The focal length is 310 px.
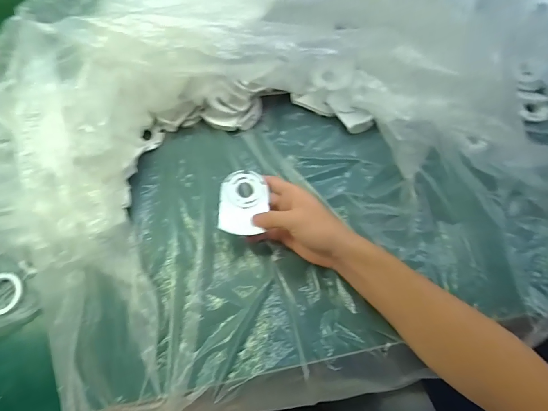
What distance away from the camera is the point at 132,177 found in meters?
0.43

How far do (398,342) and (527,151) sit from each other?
0.928 feet

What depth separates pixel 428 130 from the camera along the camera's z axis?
41.4 centimetres

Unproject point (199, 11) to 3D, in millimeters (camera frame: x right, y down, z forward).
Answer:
(-95, -243, 381)

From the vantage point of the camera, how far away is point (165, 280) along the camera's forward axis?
378mm

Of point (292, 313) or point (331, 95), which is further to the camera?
point (331, 95)

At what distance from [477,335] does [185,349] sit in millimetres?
297

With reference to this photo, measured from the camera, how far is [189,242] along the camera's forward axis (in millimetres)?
396

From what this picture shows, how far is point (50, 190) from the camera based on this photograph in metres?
0.33

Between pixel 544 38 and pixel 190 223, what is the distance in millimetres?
553

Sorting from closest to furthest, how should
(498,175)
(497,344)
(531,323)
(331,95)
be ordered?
1. (497,344)
2. (531,323)
3. (498,175)
4. (331,95)

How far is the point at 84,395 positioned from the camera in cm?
31.7

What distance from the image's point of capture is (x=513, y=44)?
425 mm

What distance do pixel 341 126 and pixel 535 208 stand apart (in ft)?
0.86

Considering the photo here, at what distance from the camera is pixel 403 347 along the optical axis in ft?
1.16

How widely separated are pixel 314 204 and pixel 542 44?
1.370 feet

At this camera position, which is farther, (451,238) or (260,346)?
(451,238)

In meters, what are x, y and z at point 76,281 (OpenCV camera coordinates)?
(-0.226, 0.087, 0.333)

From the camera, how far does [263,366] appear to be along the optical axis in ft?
1.09

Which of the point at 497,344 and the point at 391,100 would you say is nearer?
the point at 497,344

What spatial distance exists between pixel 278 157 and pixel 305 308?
207 mm

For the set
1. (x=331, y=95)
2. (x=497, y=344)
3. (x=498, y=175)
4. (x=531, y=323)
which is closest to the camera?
(x=497, y=344)

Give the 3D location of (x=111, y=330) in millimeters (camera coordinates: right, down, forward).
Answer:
(-183, 140, 332)
